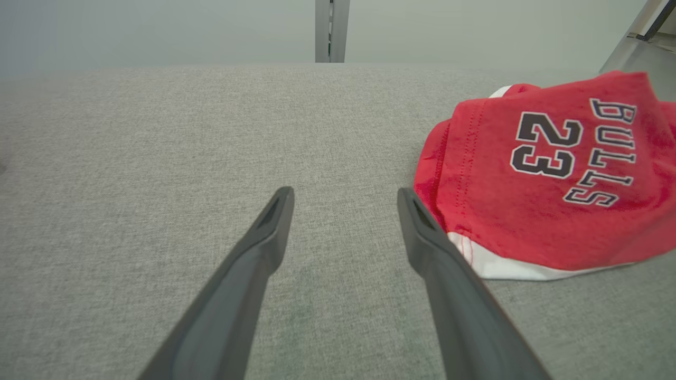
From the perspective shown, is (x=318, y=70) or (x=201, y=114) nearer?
(x=201, y=114)

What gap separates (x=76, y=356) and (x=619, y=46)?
1.343m

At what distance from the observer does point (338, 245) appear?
14.7 centimetres

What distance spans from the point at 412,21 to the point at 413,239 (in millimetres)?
679

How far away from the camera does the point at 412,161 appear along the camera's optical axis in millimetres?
200

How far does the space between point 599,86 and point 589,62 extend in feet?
3.343

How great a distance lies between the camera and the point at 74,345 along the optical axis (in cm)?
10.5

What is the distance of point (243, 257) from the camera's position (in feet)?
0.234

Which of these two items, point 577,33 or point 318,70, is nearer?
point 318,70

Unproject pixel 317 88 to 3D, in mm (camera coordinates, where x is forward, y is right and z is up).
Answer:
(276, -21, 101)

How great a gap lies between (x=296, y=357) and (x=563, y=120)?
186 mm

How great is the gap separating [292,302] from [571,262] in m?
0.158

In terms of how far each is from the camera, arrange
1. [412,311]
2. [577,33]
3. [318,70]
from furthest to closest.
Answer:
[577,33] > [318,70] > [412,311]

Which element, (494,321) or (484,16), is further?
(484,16)

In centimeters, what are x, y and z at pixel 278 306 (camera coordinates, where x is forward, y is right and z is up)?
(12.4, -2.8, -6.0)

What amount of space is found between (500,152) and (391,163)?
71 millimetres

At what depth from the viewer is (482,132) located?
157mm

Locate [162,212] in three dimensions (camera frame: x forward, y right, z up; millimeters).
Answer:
(152, -104, -18)

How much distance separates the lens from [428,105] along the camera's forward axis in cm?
26.5

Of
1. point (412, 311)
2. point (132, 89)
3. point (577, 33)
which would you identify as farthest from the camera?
point (577, 33)

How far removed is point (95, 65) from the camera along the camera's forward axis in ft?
1.692

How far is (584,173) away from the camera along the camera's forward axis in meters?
0.137

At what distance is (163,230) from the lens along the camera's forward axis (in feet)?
0.471
